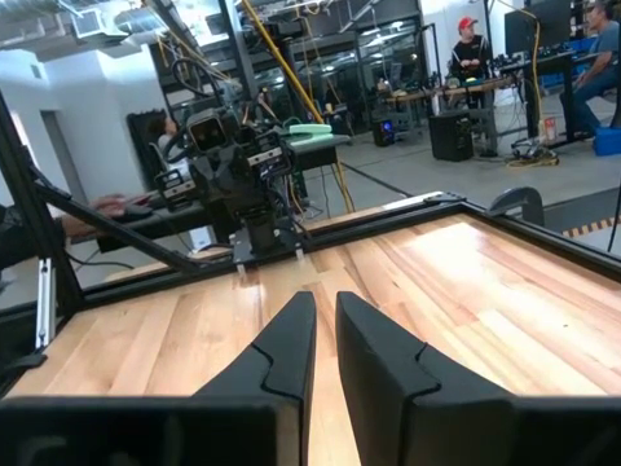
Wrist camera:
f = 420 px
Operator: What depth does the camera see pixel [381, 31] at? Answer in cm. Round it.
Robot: approx. 516 cm
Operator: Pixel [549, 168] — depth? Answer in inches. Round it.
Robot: approx. 151 in
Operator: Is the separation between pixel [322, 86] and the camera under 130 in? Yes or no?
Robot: no
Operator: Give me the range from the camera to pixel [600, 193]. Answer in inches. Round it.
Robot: approx. 120 in
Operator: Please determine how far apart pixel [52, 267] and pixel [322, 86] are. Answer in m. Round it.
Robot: approx. 4.89 m
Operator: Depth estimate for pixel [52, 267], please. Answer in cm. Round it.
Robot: approx. 70 cm
